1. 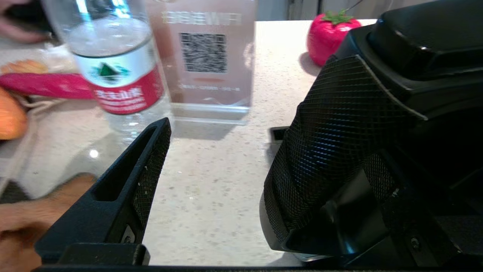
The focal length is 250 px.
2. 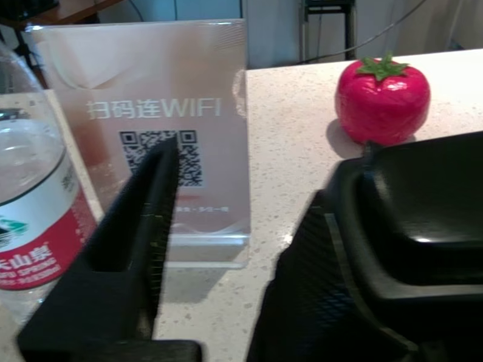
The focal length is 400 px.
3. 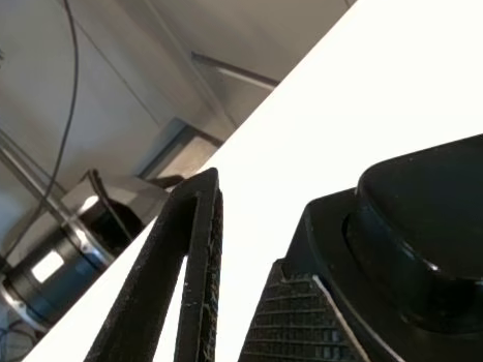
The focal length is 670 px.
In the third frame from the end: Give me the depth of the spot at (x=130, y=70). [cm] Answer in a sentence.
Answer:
The z-distance from the camera to the spot at (x=130, y=70) is 19.0cm.
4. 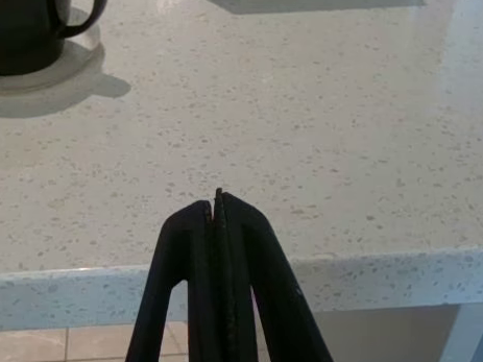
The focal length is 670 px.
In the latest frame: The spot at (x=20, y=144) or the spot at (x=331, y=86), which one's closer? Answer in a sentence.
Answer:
Comparing the spot at (x=331, y=86) with the spot at (x=20, y=144), the nearer to the camera is the spot at (x=20, y=144).
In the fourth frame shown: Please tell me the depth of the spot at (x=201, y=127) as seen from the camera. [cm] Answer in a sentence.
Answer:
The camera depth at the spot at (x=201, y=127) is 38.4cm.
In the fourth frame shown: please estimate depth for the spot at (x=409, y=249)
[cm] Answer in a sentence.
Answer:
The z-distance from the camera to the spot at (x=409, y=249) is 32.0cm.
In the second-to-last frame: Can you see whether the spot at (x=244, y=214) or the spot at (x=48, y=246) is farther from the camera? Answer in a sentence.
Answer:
In terms of distance to the camera, between the spot at (x=244, y=214) and the spot at (x=48, y=246) the larger belongs to the spot at (x=48, y=246).
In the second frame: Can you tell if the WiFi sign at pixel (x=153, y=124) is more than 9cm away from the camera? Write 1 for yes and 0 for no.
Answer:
1
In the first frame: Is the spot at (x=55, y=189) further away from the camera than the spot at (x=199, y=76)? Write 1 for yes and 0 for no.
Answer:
0
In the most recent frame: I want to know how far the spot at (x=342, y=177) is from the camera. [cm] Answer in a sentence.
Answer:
The range from the camera to the spot at (x=342, y=177) is 35.7cm.
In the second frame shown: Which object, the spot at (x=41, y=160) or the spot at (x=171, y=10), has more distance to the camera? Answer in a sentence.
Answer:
Of the spot at (x=41, y=160) and the spot at (x=171, y=10), the more remote from the camera is the spot at (x=171, y=10).
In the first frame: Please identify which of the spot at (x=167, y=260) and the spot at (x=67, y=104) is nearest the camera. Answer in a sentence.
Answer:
In the depth comparison of the spot at (x=167, y=260) and the spot at (x=67, y=104), the closer one is the spot at (x=167, y=260).
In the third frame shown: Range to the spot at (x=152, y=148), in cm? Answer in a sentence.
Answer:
Seen from the camera, the spot at (x=152, y=148) lies at a depth of 170.6cm.
